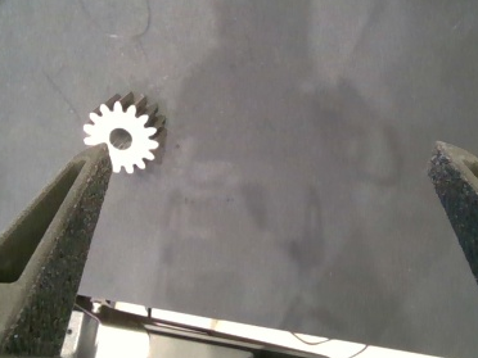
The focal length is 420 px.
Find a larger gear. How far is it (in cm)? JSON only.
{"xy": [125, 127], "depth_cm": 27.8}
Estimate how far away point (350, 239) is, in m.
0.337
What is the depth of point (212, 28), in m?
0.277
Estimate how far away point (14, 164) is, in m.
0.326
